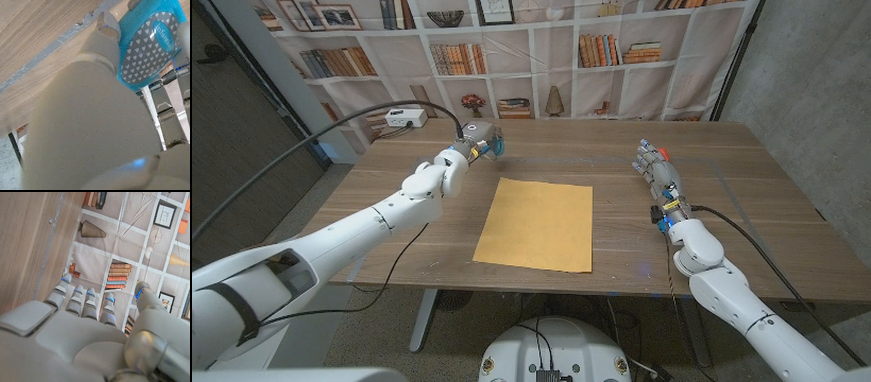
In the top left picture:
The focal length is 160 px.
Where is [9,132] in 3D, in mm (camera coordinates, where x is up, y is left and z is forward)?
(-155, 359, 860)

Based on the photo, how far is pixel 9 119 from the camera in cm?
65.2

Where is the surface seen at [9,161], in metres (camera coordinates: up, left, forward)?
(-0.321, 0.414, 0.989)

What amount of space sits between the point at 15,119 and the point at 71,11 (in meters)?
0.531

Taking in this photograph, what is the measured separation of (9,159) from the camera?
990mm

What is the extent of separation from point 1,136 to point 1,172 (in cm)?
18.9

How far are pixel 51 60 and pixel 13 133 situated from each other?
674 mm

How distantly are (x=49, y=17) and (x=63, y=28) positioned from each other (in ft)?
0.095

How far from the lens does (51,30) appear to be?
0.267m

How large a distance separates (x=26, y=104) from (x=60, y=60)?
25.0 cm

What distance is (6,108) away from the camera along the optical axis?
1.741 ft

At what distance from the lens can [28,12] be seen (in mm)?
226

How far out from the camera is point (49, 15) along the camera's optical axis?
0.782 feet

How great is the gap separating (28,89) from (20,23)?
233 mm

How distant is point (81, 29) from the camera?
0.925 feet

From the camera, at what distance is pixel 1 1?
0.673 ft

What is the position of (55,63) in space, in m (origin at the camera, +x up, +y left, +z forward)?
(0.058, 0.071, 0.363)

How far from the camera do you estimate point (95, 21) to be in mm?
271
